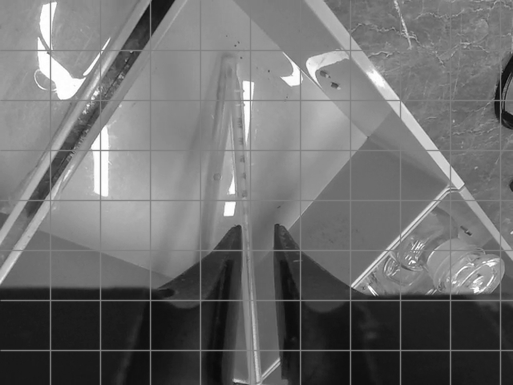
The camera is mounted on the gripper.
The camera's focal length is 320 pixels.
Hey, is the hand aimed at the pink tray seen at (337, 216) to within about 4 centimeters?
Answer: No.
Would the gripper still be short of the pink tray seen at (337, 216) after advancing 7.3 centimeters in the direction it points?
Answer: No.
